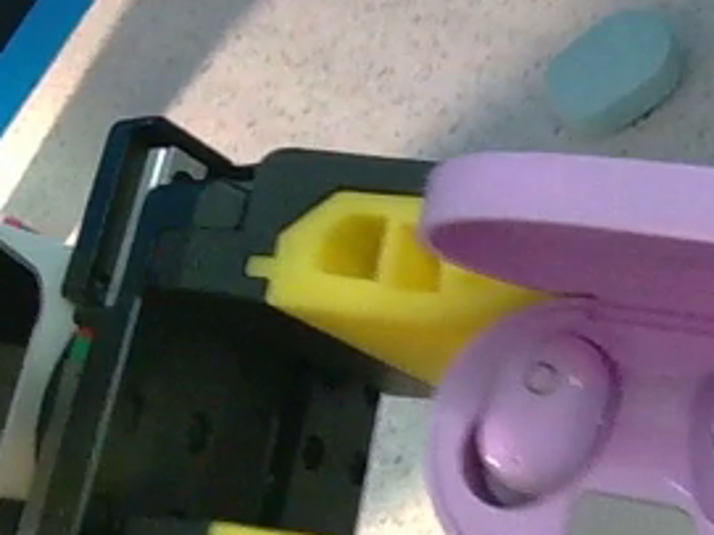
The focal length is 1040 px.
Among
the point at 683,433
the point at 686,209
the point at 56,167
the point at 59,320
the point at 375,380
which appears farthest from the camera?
the point at 56,167

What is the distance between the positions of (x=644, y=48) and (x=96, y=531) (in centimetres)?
32.6

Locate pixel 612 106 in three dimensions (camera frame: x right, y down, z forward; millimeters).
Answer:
(106, -66, 415)

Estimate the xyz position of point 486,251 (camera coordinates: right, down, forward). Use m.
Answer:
(0.016, -0.002, 0.127)

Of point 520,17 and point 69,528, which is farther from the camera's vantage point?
point 520,17

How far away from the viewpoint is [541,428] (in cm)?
13.0

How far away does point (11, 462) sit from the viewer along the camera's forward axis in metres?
0.169

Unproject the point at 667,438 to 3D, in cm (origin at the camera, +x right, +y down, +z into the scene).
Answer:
(3.9, 2.2, 12.8)

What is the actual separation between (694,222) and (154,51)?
22.16 inches

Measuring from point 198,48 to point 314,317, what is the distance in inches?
18.66

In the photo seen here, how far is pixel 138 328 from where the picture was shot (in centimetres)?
16.6

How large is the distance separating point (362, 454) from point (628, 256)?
105 mm

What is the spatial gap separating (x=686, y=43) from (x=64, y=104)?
0.393 metres

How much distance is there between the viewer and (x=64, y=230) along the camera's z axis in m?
0.613

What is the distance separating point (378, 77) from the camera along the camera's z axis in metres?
0.523

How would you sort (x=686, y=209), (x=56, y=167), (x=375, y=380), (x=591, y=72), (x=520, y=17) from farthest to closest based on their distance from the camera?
(x=56, y=167) > (x=520, y=17) > (x=591, y=72) > (x=375, y=380) > (x=686, y=209)

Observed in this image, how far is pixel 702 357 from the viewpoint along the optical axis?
0.130m

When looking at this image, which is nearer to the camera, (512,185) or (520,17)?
(512,185)

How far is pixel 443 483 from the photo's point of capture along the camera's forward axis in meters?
0.137

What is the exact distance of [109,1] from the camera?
0.672 metres

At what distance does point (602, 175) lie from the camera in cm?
10.6

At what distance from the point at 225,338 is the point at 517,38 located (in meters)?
0.341

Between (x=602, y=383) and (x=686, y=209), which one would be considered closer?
(x=686, y=209)
